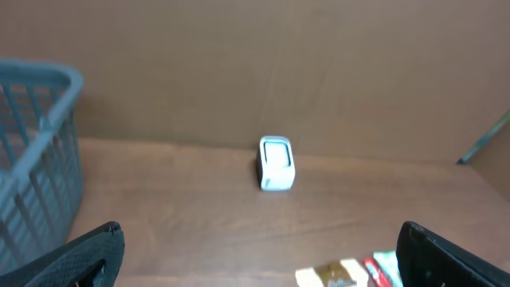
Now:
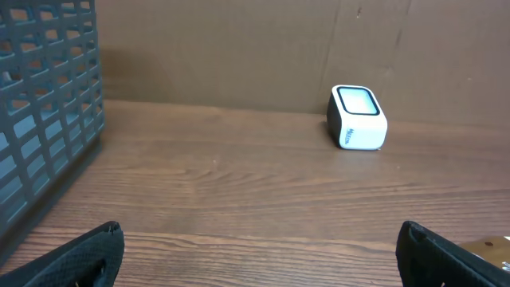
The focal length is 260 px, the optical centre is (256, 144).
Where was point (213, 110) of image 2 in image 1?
[168, 149]
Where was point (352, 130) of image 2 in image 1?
[270, 179]
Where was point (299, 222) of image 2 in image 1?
[223, 260]
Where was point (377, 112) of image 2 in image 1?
[289, 164]
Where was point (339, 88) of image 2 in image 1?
[265, 142]
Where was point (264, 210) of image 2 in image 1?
[202, 252]
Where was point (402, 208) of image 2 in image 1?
[290, 243]
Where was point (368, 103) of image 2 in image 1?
[284, 155]
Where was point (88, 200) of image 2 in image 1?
hidden
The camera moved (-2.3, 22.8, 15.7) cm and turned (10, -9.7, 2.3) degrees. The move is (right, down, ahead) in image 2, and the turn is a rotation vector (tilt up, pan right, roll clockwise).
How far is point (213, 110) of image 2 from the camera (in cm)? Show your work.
In image 1: (168, 149)
Lens distortion: small
Without the rotation = (168, 149) rotated by (-10, 9.7, -2.3) degrees = (215, 197)
Shift in y = 197 − 110 = 87 px
Pixels from centre = 197 − 144 = 53 px
Depth = (focal length × move down − pixels from centre × move ahead) ÷ shift = (260 × 22.8 − 53 × 15.7) ÷ 87 = (5928 − 832.1) ÷ 87 = 5095.9 ÷ 87 = 58.6 cm
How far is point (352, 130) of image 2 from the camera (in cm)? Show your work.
In image 1: (270, 179)
Lens distortion: small
Without the rotation = (270, 179) rotated by (-10, 9.7, -2.3) degrees = (319, 227)
Shift in y = 227 − 130 = 97 px
Pixels from centre = 227 − 144 = 83 px
Depth = (focal length × move down − pixels from centre × move ahead) ÷ shift = (260 × 22.8 − 83 × 15.7) ÷ 97 = (5928 − 1303.1) ÷ 97 = 4624.9 ÷ 97 = 47.7 cm
